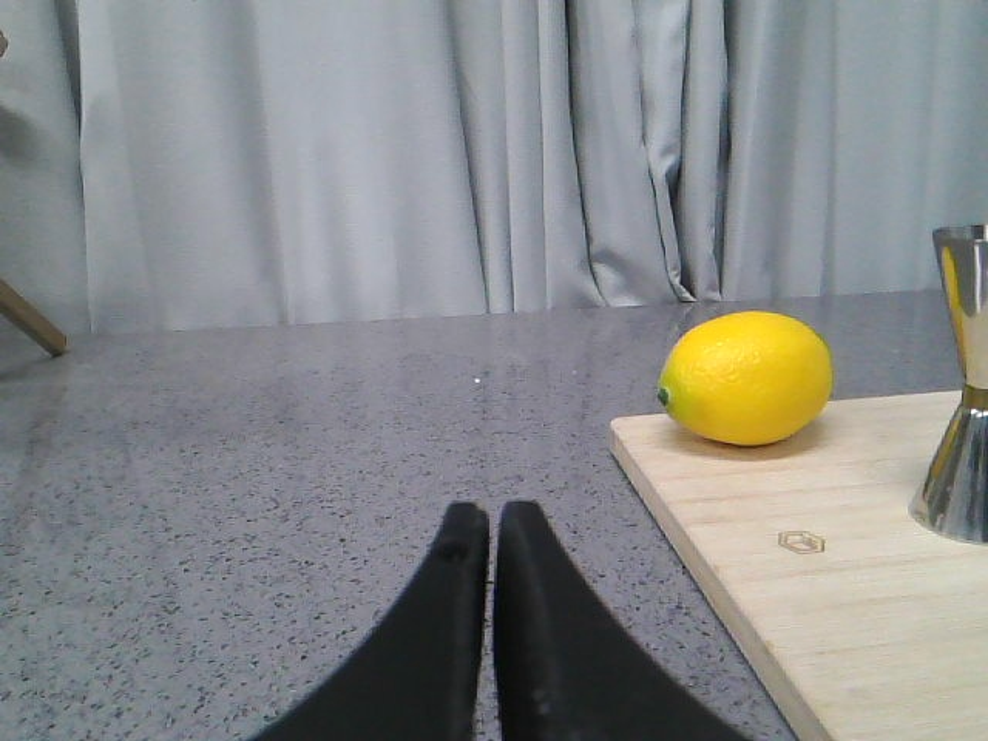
Would you need to slide right to line up with the jigger? Yes
How far must the end effector move forward until its tips are level with the jigger? Use millimetres. 154 millimeters
